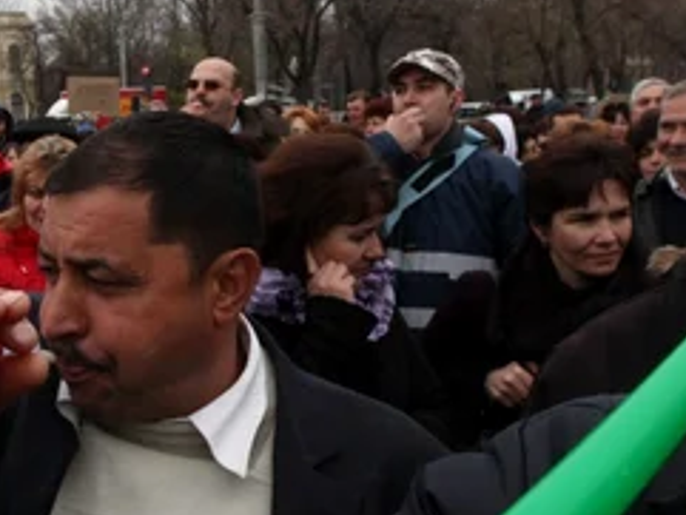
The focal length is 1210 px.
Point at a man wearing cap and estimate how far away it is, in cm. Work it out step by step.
Position in the image: (442, 189)
Edge pixels: (428, 49), (431, 320)
Size in pixels = √((431 - 428)² + (320 - 49)²) = 271 px
True size ≈ 80.5 cm
Depth = focal length × true size / size in pixels = 1210 × 80.5 / 271 = 359.4 cm
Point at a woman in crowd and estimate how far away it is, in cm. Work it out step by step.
Position in the image: (337, 274)
Edge pixels: (291, 137), (436, 433)
Size in pixels = √((436 - 291)² + (433 - 137)²) = 330 px
True size ≈ 73.2 cm
Depth = focal length × true size / size in pixels = 1210 × 73.2 / 330 = 268.4 cm
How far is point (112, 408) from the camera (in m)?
1.785
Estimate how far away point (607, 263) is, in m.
2.697
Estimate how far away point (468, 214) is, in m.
3.553
